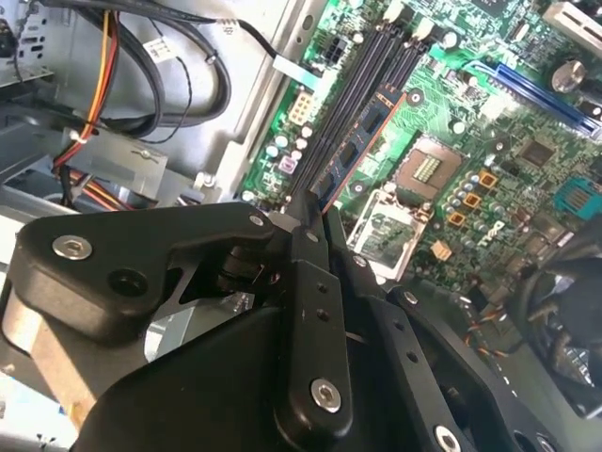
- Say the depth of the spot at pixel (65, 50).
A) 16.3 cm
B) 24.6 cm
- B
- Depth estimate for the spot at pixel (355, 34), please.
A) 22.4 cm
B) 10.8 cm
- A
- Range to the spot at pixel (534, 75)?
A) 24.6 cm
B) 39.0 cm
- A
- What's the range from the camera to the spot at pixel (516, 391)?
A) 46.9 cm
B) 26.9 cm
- B
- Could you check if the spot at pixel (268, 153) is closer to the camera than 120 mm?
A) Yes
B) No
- B
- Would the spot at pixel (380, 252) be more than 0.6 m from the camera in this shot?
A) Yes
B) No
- B
